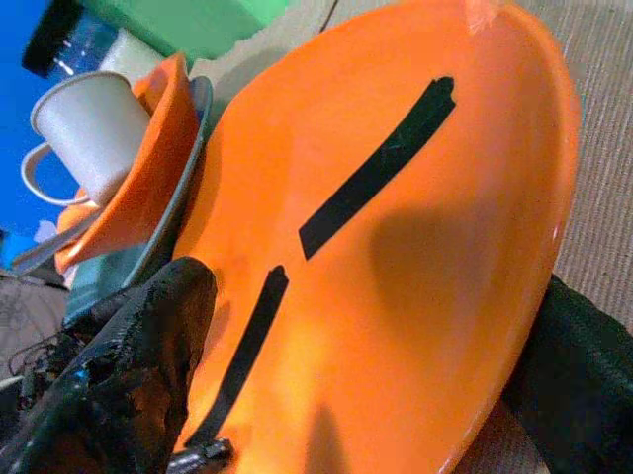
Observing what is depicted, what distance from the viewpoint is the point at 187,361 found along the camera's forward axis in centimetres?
7.8

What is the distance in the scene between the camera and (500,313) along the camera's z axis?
7.1 centimetres

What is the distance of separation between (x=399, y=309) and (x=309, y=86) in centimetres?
11.9

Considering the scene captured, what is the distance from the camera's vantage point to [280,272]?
158 mm

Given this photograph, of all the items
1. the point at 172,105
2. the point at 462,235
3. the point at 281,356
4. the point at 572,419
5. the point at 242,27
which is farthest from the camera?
the point at 242,27

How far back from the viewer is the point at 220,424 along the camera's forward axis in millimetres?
156

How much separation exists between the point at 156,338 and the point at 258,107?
17.0 cm

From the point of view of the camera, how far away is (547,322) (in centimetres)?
6.8

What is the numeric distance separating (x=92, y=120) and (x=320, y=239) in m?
0.233

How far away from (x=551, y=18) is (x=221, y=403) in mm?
188

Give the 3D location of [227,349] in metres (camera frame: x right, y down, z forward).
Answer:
(-0.038, 0.050, 0.171)

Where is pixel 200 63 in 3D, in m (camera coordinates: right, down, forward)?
(-0.133, -0.193, 0.456)

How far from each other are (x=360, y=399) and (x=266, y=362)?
0.176 feet

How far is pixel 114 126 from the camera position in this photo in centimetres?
29.5

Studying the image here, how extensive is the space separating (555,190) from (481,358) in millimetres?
32

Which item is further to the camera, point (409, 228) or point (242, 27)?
point (242, 27)

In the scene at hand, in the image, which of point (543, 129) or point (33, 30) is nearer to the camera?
point (543, 129)

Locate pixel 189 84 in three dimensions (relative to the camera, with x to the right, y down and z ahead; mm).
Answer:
(-90, -105, 283)

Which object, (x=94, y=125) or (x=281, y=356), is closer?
(x=281, y=356)

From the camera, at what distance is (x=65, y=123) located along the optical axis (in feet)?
0.935

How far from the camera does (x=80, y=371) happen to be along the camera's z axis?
0.060 m

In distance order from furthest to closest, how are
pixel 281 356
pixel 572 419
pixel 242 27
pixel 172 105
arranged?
pixel 242 27 > pixel 172 105 > pixel 281 356 > pixel 572 419

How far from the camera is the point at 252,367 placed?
152 mm
